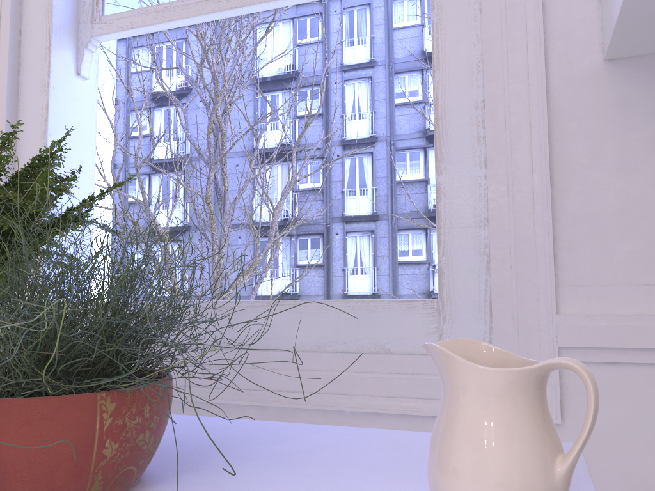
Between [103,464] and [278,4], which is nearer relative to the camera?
[103,464]

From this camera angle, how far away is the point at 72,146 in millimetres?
1591

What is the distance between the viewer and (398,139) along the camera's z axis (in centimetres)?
461

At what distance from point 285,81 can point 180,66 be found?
5.75 ft

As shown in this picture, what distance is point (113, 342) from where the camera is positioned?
536mm

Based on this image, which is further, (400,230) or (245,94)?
(245,94)

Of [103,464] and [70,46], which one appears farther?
[70,46]

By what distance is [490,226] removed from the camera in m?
1.07

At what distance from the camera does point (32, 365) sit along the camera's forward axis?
1.67 feet

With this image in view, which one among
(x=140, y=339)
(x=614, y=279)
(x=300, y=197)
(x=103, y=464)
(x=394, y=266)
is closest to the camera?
(x=103, y=464)

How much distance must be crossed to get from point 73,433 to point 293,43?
4911 millimetres

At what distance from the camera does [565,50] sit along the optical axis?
1.05 m

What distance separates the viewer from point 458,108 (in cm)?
115

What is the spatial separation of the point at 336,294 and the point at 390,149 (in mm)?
1270

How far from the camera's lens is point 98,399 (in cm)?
51

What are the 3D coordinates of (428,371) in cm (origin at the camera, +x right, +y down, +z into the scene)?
(19, 24, 109)

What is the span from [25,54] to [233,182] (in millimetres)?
3531

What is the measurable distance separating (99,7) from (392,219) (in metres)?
3.21

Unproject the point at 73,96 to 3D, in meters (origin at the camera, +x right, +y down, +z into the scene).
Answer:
(-0.72, -0.42, 1.60)

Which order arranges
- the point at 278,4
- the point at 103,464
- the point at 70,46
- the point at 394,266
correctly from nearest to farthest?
the point at 103,464 < the point at 278,4 < the point at 70,46 < the point at 394,266

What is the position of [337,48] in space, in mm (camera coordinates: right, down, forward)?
(85, -1685, 4860)

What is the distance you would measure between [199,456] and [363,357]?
499 mm

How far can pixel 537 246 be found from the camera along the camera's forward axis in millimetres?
1032
